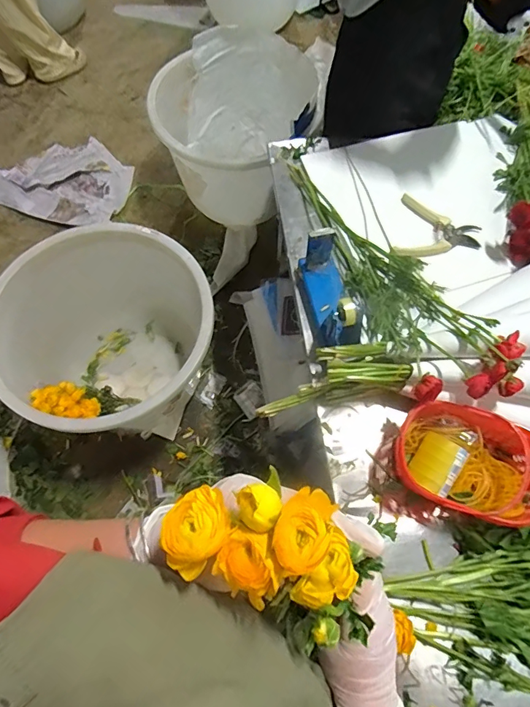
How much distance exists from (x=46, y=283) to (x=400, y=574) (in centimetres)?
118.7

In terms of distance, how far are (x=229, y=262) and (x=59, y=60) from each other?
139.7cm

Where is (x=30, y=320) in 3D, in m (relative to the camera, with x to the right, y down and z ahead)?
(-0.701, -0.098, 1.311)

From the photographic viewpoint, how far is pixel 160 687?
207mm

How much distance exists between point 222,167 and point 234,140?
0.459 meters

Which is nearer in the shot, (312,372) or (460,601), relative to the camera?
(460,601)

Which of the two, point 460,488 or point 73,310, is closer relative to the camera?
point 460,488

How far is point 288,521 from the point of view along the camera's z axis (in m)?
0.214

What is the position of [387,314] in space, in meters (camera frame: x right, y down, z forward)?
(0.191, -0.061, 0.681)

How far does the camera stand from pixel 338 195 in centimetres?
87.1

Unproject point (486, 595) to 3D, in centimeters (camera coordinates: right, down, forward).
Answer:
(29.6, 32.3, 58.5)

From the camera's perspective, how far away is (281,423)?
1.138 meters

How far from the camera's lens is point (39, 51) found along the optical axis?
78.53 inches

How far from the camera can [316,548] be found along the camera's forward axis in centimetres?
21.0

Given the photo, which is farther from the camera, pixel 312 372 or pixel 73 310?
pixel 73 310

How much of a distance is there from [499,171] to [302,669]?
3.103 feet

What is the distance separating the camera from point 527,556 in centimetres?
59.5

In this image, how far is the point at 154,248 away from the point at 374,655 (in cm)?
125.3

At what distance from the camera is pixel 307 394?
0.692 m

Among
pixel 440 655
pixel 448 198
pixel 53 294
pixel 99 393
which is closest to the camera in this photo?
pixel 440 655

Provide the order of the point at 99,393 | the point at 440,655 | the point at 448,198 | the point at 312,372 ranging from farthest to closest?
1. the point at 99,393
2. the point at 448,198
3. the point at 312,372
4. the point at 440,655

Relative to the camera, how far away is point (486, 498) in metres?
0.605

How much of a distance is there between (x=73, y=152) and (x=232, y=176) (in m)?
0.891
